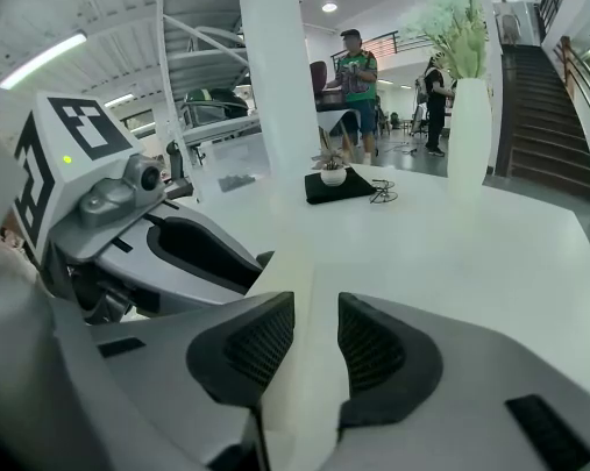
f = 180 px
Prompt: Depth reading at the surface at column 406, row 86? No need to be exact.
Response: 347 cm

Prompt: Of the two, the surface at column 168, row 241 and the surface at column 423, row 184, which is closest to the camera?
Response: The surface at column 168, row 241

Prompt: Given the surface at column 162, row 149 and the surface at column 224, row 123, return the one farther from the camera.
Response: The surface at column 162, row 149

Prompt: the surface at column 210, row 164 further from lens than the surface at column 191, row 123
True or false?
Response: True

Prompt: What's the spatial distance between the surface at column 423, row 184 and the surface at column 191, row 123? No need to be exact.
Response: 115 cm

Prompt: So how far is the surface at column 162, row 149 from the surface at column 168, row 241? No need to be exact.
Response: 517 cm

